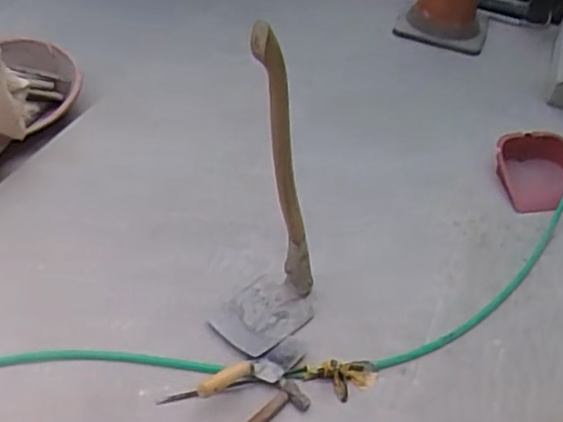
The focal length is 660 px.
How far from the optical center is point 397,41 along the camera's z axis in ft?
8.18

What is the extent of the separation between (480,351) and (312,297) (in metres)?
0.41

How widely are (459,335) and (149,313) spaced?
0.73 m

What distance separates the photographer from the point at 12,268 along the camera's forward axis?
1.63 meters

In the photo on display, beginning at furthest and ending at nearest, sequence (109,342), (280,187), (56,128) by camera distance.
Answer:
(56,128)
(109,342)
(280,187)

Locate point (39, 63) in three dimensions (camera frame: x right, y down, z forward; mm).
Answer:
(-778, -473, 2108)

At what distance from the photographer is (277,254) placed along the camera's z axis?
165.8cm

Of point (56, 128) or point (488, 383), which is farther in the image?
point (56, 128)

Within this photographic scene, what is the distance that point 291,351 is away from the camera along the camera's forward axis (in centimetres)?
145.6

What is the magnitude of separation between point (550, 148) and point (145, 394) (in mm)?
1443

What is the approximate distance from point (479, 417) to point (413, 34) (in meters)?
1.55

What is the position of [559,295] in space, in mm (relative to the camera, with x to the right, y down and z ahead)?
(736, 224, 1749)

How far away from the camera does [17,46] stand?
213.1 centimetres

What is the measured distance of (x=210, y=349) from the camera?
1.47m

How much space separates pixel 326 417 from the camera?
4.463 feet

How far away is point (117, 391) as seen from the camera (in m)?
1.36

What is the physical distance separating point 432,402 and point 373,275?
0.35 meters

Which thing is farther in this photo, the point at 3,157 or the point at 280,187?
the point at 3,157

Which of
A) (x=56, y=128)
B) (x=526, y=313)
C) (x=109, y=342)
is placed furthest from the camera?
(x=56, y=128)

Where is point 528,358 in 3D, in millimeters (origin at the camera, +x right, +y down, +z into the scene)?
(589, 351, 1576)

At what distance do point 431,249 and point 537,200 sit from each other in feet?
1.35

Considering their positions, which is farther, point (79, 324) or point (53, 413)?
point (79, 324)

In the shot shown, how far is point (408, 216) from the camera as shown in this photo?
1827mm
